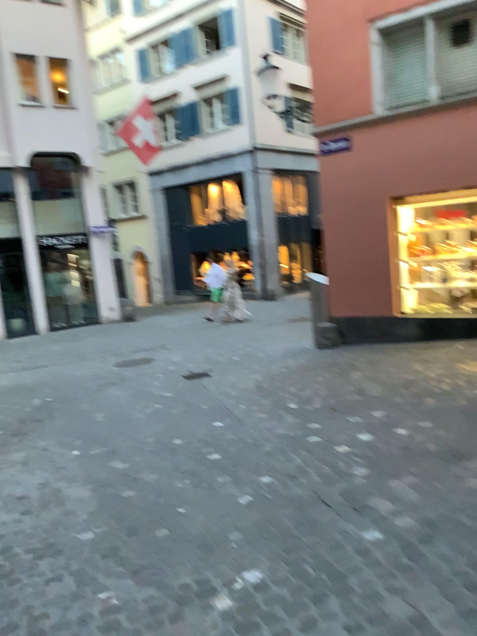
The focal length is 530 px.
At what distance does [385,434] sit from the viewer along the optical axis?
171 inches

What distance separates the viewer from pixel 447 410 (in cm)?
478

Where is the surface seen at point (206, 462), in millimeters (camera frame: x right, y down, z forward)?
(-244, 1182, 4125)

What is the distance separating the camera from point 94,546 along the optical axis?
292 cm

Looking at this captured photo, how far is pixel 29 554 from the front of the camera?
2.90 m

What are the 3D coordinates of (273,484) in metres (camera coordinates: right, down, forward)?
(0.24, 1.18, 3.58)

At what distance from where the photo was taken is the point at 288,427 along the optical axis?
481 centimetres

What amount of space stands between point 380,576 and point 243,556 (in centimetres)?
68

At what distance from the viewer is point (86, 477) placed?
4008 millimetres

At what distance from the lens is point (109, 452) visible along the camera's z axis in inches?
179

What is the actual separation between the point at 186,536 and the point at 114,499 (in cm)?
81

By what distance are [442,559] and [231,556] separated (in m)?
1.02

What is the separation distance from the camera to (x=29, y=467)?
14.3ft

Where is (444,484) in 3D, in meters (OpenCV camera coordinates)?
(1.29, 1.08, 3.28)

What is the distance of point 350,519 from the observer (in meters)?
2.97
